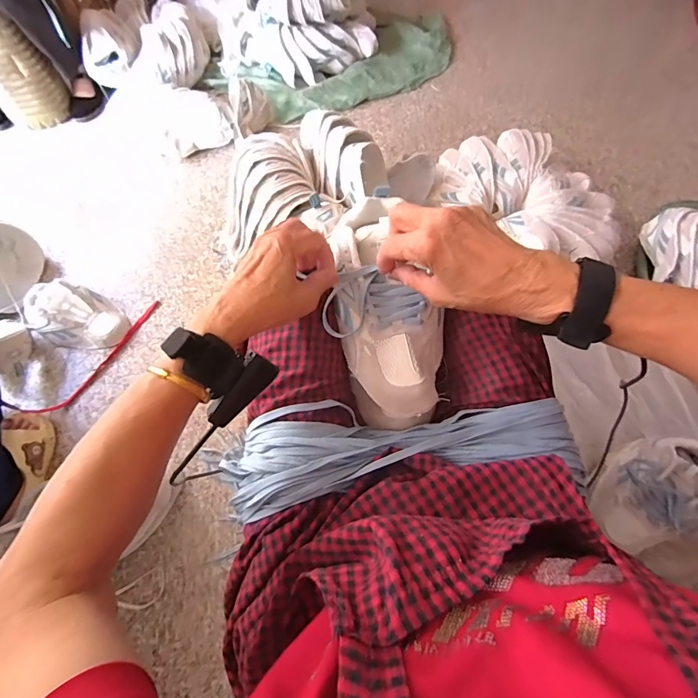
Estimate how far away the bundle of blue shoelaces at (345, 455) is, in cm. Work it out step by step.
Endpoints: (218, 469), (570, 430)
True size ≈ 36.2 cm
Apparent size = √((570 − 218)² + (469 − 430)²) = 354 px
Focal length ≈ 400 px
Distance from the camera = focal length × true size / apparent size = 400 × 36.2 / 354 = 40.9 cm
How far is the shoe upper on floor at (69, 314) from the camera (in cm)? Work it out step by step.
Endpoints: (23, 300), (125, 334)
True size ≈ 24.8 cm
Apparent size = √((125 − 23)² + (334 − 300)²) = 108 px
Distance from the camera = focal length × true size / apparent size = 400 × 24.8 / 108 = 91.9 cm
